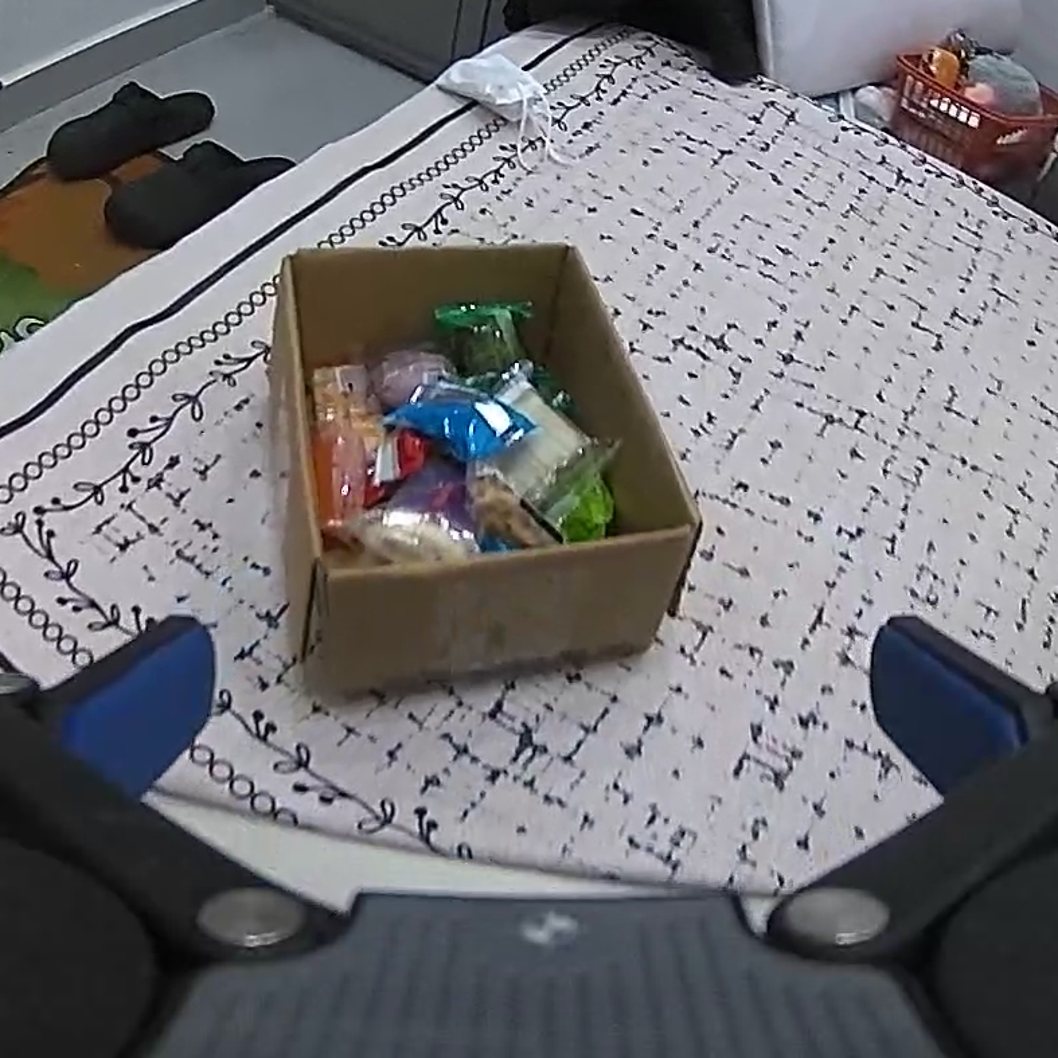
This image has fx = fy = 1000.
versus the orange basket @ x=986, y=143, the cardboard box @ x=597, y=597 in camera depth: closer
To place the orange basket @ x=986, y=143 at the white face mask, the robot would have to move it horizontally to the left in the image.
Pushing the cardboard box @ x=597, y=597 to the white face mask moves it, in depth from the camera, farther
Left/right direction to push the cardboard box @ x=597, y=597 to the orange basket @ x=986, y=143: right.
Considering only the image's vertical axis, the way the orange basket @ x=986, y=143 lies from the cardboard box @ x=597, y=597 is up.
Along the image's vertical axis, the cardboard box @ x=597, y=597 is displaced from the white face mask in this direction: down.
